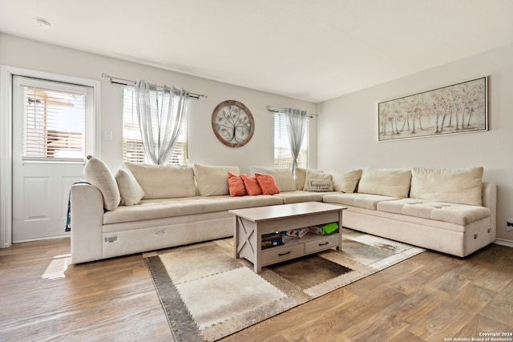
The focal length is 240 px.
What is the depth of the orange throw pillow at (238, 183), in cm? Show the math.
Edge pixels: (233, 173), (233, 197)
Actual span: about 35.1 cm
Apparent span = 197 - 173 = 24 px
Depth = focal length * actual span / apparent span = 240 * 35.1 / 24 = 351.0 cm
